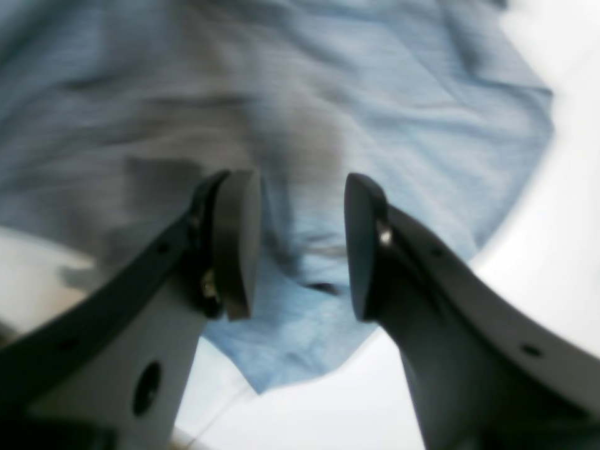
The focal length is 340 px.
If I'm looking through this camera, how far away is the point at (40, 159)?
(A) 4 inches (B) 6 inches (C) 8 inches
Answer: C
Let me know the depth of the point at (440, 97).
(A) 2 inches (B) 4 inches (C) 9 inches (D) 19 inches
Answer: C
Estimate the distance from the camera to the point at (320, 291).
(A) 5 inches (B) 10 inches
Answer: B
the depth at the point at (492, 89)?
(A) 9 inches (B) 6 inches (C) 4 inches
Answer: A
